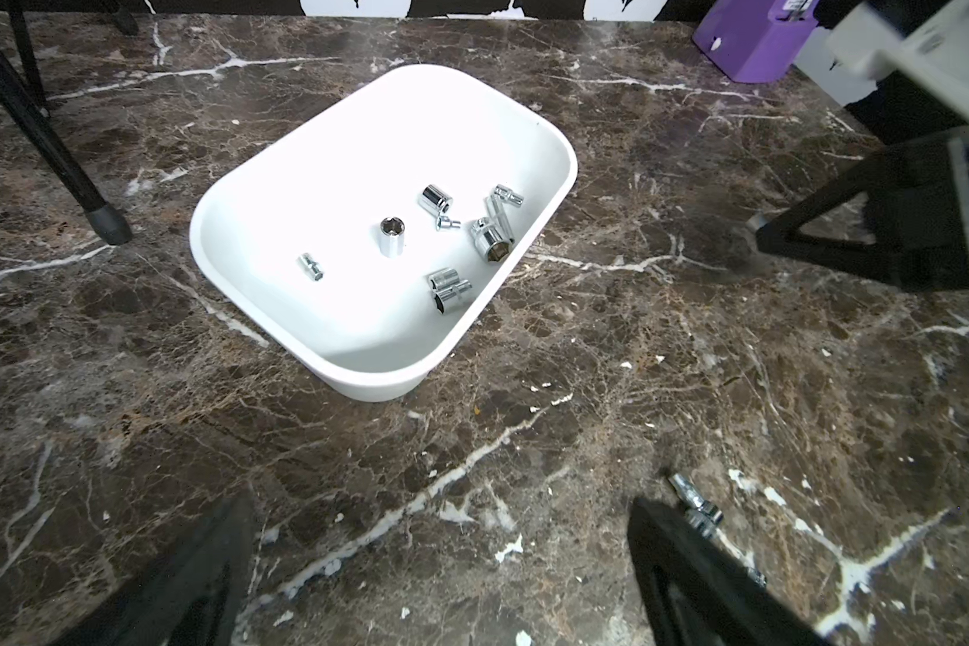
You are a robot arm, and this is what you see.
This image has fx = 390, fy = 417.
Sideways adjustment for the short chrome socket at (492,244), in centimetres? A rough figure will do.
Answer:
4 centimetres right
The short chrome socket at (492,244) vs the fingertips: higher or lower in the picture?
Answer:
higher
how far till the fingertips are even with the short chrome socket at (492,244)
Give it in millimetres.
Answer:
221 millimetres
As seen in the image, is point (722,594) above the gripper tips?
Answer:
no
